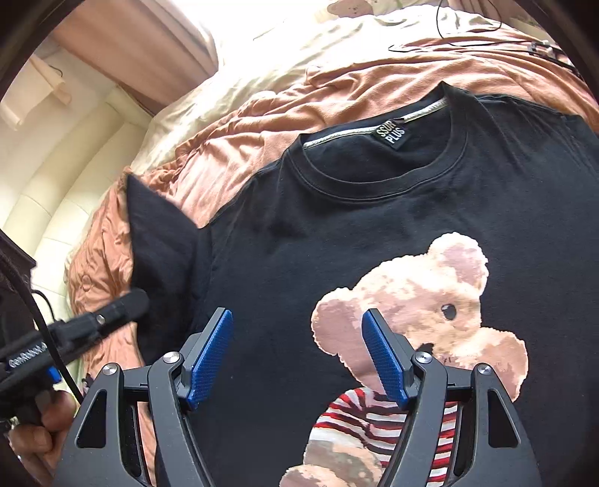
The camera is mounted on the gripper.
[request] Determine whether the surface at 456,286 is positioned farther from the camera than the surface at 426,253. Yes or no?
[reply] No.
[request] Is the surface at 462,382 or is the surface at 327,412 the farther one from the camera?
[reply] The surface at 327,412.
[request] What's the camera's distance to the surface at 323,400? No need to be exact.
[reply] 138 millimeters.
